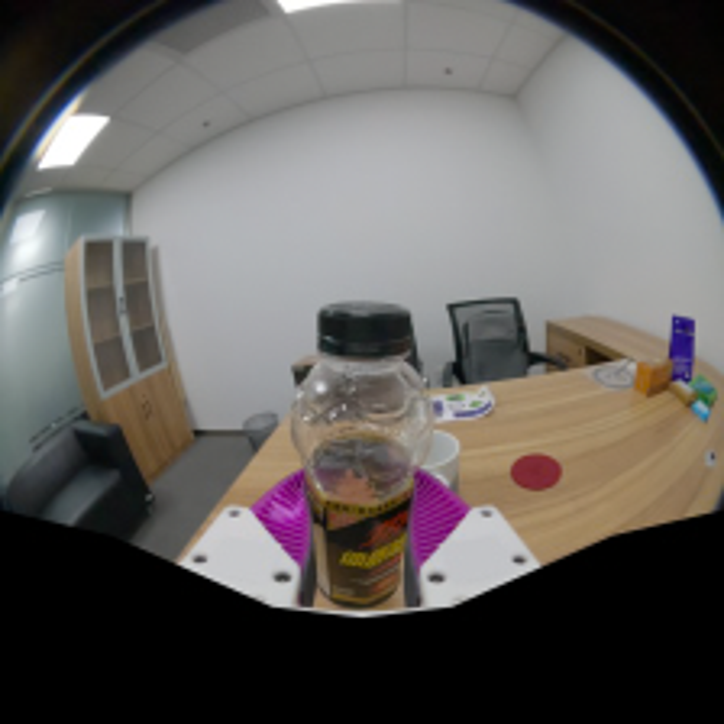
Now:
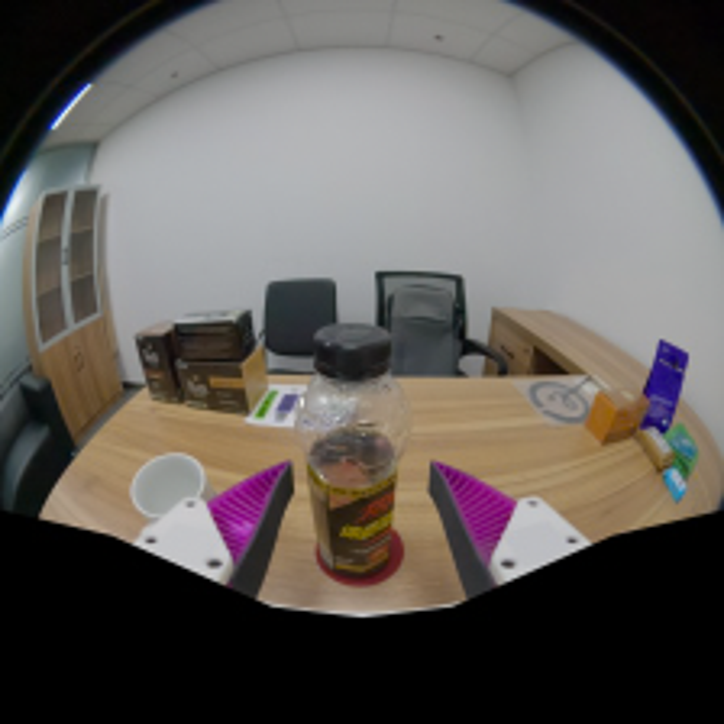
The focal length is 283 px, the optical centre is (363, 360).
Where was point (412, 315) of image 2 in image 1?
[485, 338]
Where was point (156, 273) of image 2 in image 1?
[228, 323]
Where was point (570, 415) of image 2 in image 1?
[623, 384]
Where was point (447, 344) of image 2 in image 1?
[516, 358]
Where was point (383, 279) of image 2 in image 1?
[454, 310]
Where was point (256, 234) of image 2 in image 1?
[328, 281]
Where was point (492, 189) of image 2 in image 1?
[525, 214]
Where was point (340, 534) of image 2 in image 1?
moved
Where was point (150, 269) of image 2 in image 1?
[220, 320]
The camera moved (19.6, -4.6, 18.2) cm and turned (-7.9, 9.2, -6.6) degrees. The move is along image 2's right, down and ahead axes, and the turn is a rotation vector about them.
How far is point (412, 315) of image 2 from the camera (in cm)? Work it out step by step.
In image 1: (485, 338)
Lens distortion: too large to triangulate
Depth by eye: about 115.2 cm
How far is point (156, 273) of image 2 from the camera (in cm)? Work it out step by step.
In image 1: (228, 323)
Lens distortion: too large to triangulate
Depth by eye: about 149.9 cm
